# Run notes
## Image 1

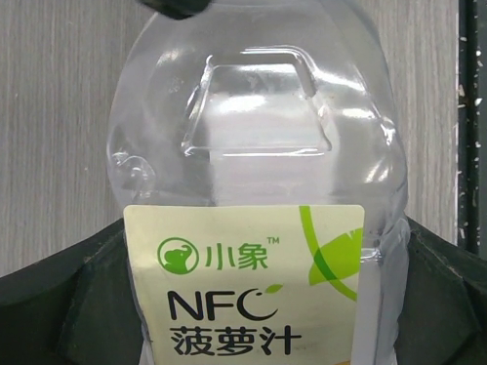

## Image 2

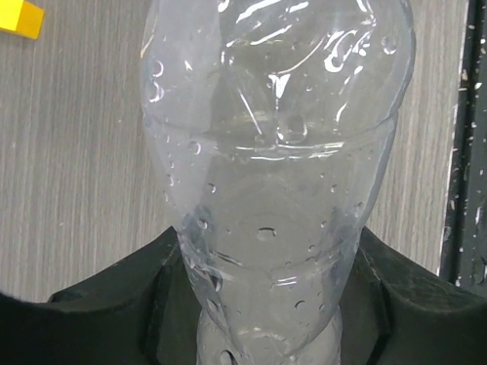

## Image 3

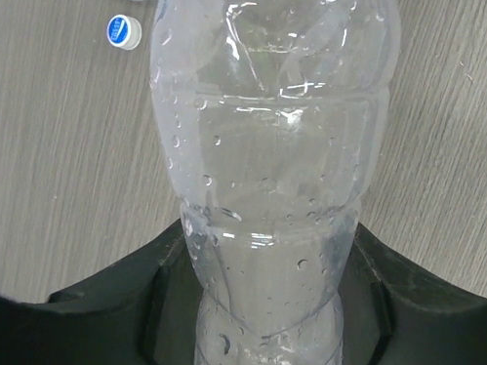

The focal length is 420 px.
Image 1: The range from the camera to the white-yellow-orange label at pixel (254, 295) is 96 millimeters.
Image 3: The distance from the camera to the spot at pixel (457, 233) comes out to 282 millimeters.
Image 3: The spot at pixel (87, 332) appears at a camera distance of 52 millimeters.
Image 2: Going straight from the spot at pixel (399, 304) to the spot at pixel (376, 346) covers 18 millimeters.
